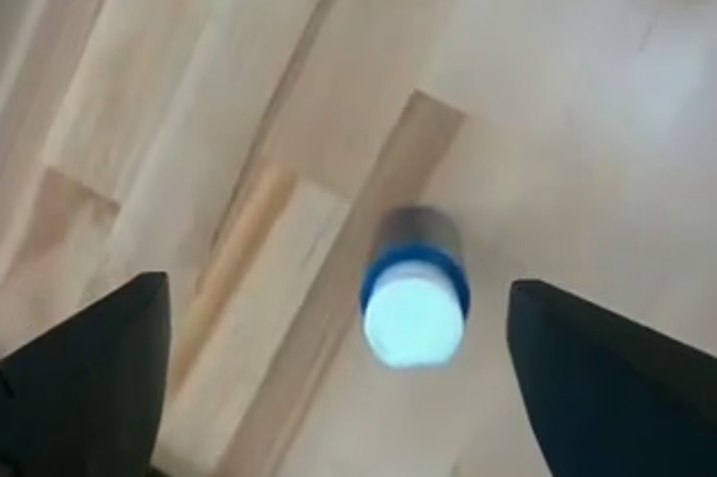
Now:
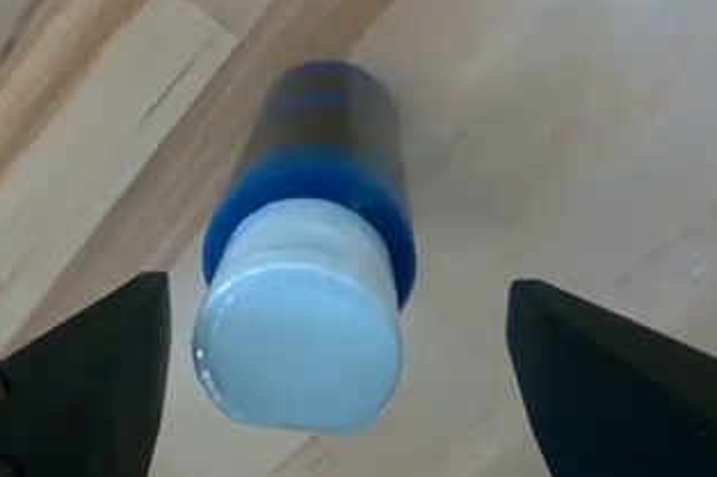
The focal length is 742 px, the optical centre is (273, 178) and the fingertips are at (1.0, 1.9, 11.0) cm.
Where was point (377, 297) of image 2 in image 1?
[448, 294]
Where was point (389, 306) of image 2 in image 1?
[458, 309]
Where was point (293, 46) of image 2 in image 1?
[384, 201]
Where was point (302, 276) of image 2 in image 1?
[410, 285]
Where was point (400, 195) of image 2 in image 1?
[460, 264]
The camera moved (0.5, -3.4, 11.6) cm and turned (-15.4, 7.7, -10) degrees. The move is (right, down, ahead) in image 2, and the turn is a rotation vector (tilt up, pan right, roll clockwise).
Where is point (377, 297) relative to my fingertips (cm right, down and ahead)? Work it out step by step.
Same point in image 1: (448, 294)
Lens distortion: small
Without the rotation = (448, 294) rotated by (15.4, -7.7, 10) degrees = (339, 113)
Disparity in y = 113 - 297 = -184 px
Pixels from centre = 113 - 178 = -65 px
Depth = (focal length * move down - pixels from centre * move ahead) / disparity = (742 * (-3.4) - (-65) * 11.6) / (-184) = (-2522.8 - (-754)) / (-184) = -1768.8 / (-184) = 9.6 cm
Right of the camera = (x - centre x) * depth / focal length = (377 - 273) * 9.6 / 742 = 1.3 cm
Down from the camera = (y - centre y) * depth / focal length = (297 - 178) * 9.6 / 742 = 1.5 cm
From the fingertips = (right, down, depth) - fingertips = (1.3, 1.5, 9.6) - (1.0, 1.9, 11.0) = (0.3, -0.4, -1.4) cm
Would the fingertips close on that exact spot? yes
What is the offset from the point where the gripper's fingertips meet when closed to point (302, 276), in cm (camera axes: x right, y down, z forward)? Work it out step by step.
Same point in image 1: (410, 285)
Lens distortion: small
Without the rotation = (410, 285) rotated by (15.4, -7.7, 10) degrees = (305, 98)
Disparity in y = 98 - 276 = -178 px
Pixels from centre = 98 - 178 = -80 px
Depth = (focal length * move down - pixels from centre * move ahead) / disparity = (742 * (-3.4) - (-80) * 11.6) / (-178) = (-2522.8 - (-928)) / (-178) = -1594.8 / (-178) = 9.0 cm
Right of the camera = (x - centre x) * depth / focal length = (302 - 273) * 9.0 / 742 = 0.4 cm
Down from the camera = (y - centre y) * depth / focal length = (276 - 178) * 9.0 / 742 = 1.2 cm
From the fingertips = (right, down, depth) - fingertips = (0.4, 1.2, 9.0) - (1.0, 1.9, 11.0) = (-0.6, -0.7, -2.0) cm
Would the fingertips close on that exact spot? maybe
